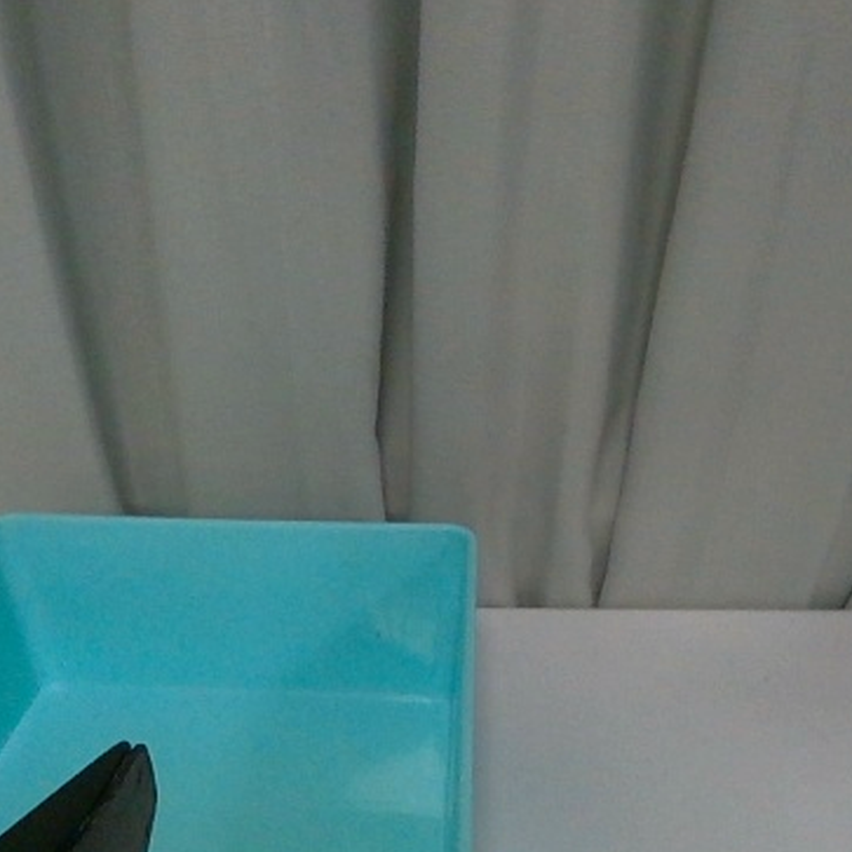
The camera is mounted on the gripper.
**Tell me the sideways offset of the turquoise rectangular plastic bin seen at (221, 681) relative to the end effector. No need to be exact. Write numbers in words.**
Left one hundred nineteen millimetres

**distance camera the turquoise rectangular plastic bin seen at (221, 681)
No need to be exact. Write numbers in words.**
Four hundred ninety-four millimetres

